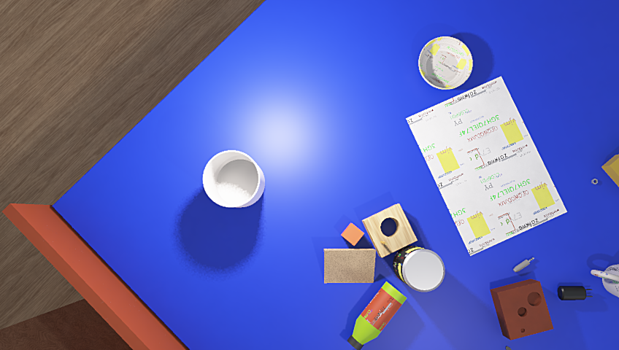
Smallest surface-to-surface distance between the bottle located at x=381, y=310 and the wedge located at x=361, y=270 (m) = 0.021
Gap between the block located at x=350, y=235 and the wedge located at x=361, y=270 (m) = 0.007
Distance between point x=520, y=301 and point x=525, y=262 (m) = 0.080
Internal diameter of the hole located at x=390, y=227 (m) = 0.037
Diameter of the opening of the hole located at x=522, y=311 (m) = 0.018
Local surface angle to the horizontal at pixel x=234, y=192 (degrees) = 0
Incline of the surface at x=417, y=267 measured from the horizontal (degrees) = 0
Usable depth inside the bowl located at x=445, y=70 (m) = 0.027
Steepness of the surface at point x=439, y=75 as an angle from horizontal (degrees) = 0
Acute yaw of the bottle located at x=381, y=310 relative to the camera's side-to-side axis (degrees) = 51
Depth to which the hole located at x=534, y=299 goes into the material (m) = 0.008
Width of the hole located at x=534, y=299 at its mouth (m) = 0.026
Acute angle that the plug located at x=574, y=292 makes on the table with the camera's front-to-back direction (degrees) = 89
